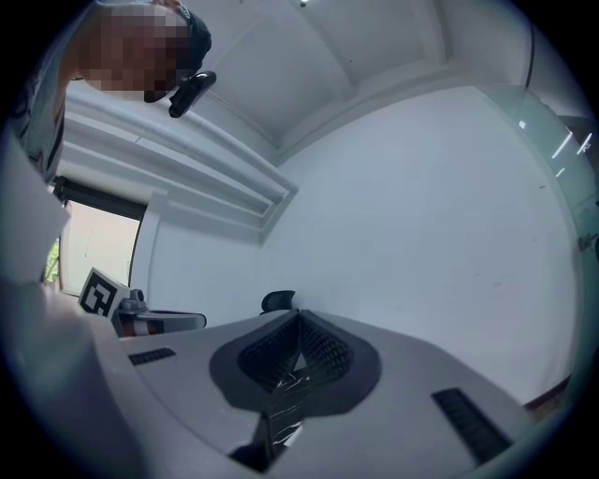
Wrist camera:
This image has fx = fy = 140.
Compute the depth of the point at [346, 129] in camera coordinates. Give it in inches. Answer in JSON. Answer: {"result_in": 43.6}
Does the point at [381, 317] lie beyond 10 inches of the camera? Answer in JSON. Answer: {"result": true}
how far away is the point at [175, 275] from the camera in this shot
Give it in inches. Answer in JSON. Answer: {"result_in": 30.7}
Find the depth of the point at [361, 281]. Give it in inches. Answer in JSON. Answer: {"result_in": 31.4}
